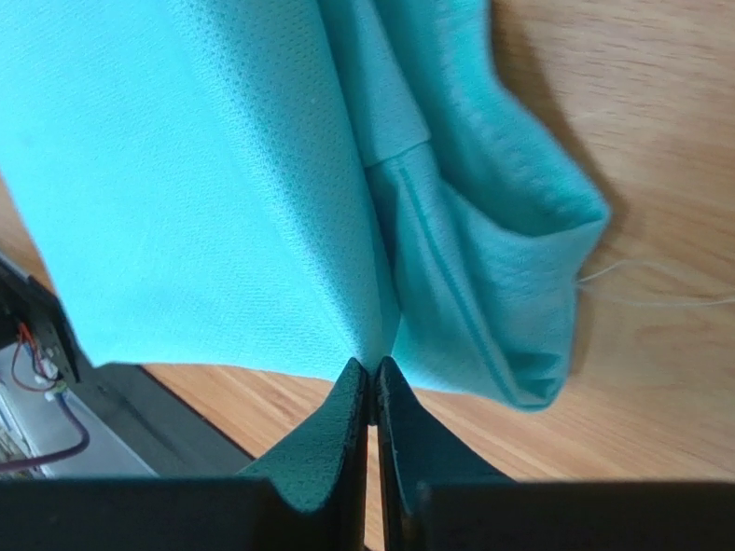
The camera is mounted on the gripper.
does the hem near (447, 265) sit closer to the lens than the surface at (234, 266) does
Yes
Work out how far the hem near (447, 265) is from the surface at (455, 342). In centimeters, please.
2.1 cm
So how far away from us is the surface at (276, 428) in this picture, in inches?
11.3 in
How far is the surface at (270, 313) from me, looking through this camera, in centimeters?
18.3 cm
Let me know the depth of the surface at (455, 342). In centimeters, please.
14.7 cm
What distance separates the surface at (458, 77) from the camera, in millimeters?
130 mm
